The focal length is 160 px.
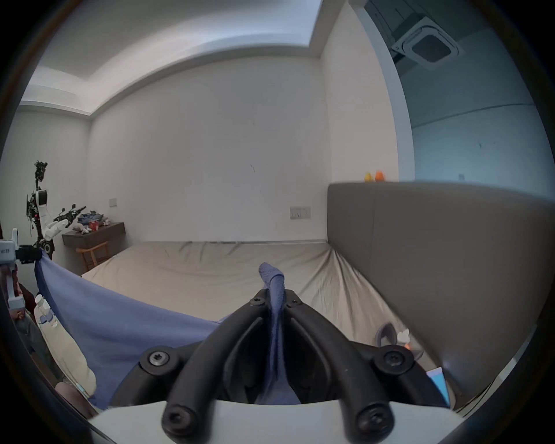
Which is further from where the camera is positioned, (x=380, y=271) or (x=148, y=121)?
(x=148, y=121)

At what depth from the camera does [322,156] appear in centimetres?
129.7

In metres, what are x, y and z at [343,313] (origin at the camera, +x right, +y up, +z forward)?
(0.258, -0.358, 0.549)

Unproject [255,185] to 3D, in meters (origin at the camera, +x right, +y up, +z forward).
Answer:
(-0.188, 0.307, 1.346)

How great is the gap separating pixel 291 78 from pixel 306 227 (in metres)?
1.409

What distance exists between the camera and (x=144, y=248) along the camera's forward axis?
3.964ft

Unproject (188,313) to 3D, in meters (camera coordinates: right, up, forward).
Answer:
(-0.373, -0.380, 0.552)

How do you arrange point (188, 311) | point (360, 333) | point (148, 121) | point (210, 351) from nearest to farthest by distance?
point (210, 351) → point (360, 333) → point (188, 311) → point (148, 121)

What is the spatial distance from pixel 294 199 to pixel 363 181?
641mm

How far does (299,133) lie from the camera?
1.255 meters

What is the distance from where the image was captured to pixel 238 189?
1349 mm

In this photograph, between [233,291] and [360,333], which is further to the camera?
[233,291]

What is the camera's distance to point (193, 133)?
1.229m

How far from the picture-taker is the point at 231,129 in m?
1.236

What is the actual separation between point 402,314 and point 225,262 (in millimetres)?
1016

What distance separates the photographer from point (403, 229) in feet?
1.565

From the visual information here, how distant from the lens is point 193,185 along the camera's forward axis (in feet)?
4.360

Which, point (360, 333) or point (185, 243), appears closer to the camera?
point (360, 333)

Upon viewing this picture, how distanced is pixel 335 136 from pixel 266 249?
1.050 m

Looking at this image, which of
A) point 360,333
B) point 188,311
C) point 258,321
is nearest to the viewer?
point 258,321

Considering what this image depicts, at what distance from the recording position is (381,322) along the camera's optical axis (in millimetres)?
461

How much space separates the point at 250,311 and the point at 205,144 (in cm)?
151.8

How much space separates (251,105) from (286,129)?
15.19 inches
